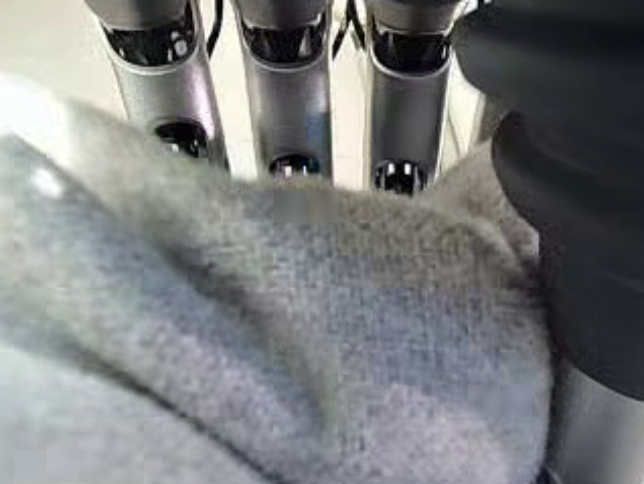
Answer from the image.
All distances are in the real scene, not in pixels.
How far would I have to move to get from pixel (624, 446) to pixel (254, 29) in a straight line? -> roughly 10.1cm
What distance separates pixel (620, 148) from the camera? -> roughly 5.7cm
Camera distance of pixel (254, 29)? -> roughly 12.6cm
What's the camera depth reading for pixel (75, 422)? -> roughly 7.4cm
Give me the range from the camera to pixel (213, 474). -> roughly 7.5cm
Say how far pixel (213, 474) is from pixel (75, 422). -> roughly 1.7cm
